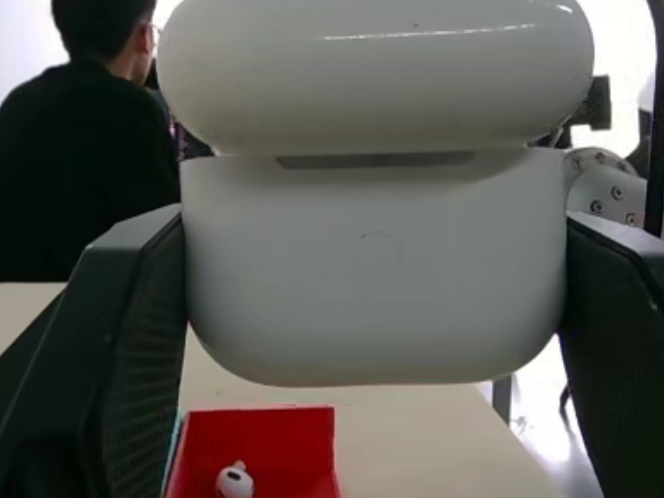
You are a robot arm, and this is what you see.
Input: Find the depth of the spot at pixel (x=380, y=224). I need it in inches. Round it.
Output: 3 inches
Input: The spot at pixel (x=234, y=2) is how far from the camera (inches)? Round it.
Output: 3 inches
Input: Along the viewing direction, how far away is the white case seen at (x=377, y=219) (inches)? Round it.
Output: 3 inches
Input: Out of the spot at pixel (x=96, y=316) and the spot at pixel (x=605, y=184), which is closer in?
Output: The spot at pixel (x=96, y=316)
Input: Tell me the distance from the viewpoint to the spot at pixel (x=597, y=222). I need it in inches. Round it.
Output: 4 inches
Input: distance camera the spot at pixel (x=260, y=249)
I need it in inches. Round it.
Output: 3 inches
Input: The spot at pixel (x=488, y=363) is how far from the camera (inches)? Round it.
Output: 3 inches
